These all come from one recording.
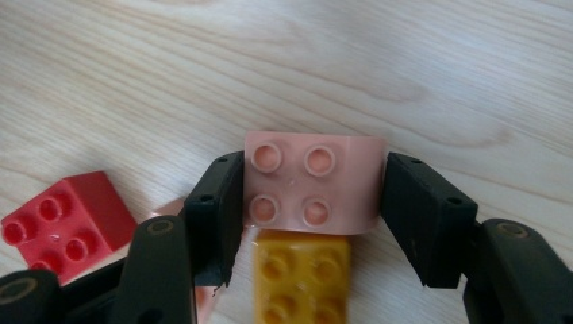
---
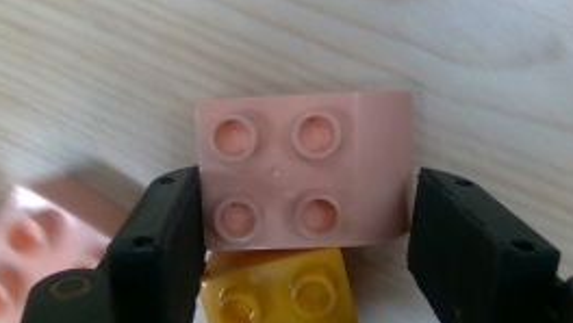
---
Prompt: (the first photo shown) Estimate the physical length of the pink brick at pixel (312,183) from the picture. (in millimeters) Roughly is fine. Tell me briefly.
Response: My estimate is 41 mm.

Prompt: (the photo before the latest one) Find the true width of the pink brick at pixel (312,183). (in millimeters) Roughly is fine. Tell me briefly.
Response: It measures about 29 mm.

